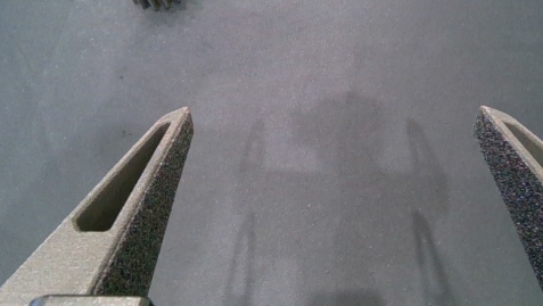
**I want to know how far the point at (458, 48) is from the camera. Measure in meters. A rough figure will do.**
About 0.25 meters.

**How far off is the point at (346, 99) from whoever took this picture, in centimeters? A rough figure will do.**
About 25 centimeters.

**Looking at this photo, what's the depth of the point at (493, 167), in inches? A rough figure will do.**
About 4 inches.

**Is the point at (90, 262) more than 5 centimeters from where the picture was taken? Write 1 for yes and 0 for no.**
1

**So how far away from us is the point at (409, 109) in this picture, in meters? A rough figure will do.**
About 0.24 meters.

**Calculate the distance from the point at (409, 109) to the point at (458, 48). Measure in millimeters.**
About 63 millimeters.

